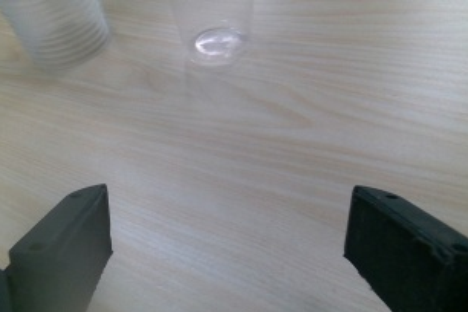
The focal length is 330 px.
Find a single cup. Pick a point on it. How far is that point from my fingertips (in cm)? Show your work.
Where the fingertips would meet: at (224, 202), depth ≈ 11.2 cm
Single cup: at (213, 26), depth ≈ 22.4 cm
Ahead = object depth − fingertip depth = 22.4 − 11.2 = 11.2 cm
Right of the fingertips ≈ 0.1 cm
Down from the fingertips ≈ -11.2 cm
Straight-line distance = √(ahead² + right² + down²) = √(11.2² + 0.1² + (-11.2)²) = 15.8 cm
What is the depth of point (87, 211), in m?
0.083
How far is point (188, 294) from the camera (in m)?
0.142
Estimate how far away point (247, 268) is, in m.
0.144
